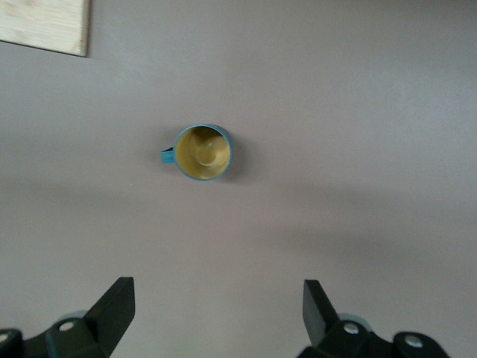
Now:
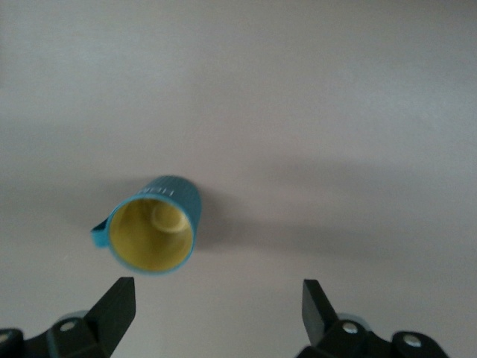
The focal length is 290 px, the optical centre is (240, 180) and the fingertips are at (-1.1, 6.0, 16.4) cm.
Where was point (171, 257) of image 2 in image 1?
[211, 173]
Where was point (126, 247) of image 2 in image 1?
[183, 164]
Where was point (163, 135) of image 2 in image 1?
[208, 95]
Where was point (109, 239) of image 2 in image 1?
[175, 155]
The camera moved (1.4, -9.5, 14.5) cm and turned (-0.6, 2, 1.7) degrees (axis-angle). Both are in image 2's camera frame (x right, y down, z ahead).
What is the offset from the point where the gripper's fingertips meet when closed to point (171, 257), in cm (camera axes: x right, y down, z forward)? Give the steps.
In image 1: (211, 173)
Lens distortion: small
Without the rotation = (211, 173) rotated by (0.6, -2, -1.7) degrees = (200, 171)
Parallax in y = 171 - 257 = -86 px
Pixels from centre = 171 - 180 = -9 px
Depth = (focal length * move down - pixels from centre * move ahead) / parallax = (290 * (-9.5) - (-9) * 14.5) / (-86) = (-2755 - (-130.5)) / (-86) = -2624.5 / (-86) = 30.5 cm
Right of the camera = (x - centre x) * depth / focal length = (171 - 240) * 30.5 / 290 = -7.3 cm
Down from the camera = (y - centre y) * depth / focal length = (257 - 180) * 30.5 / 290 = 8.1 cm
From the fingertips = (right, down, depth) - fingertips = (-7.3, 8.1, 30.5) - (-1.1, 6.0, 16.4) = (-6.2, 2.1, 14.1) cm
If I closed now, would that point be between the fingertips? no
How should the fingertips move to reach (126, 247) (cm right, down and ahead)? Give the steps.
In image 1: (183, 164)
Lens distortion: small
Without the rotation = (183, 164) rotated by (0.6, -2, -1.7) degrees = (172, 163)
Parallax in y = 163 - 247 = -84 px
Pixels from centre = 163 - 180 = -17 px
Depth = (focal length * move down - pixels from centre * move ahead) / parallax = (290 * (-9.5) - (-17) * 14.5) / (-84) = (-2755 - (-246.5)) / (-84) = -2508.5 / (-84) = 29.9 cm
Right of the camera ≈ -11.9 cm
Down from the camera ≈ 7.1 cm
From the fingertips = (right, down, depth) - fingertips = (-11.9, 7.1, 29.9) - (-1.1, 6.0, 16.4) = (-10.8, 1.1, 13.5) cm
If I closed now, would that point be between the fingertips? no
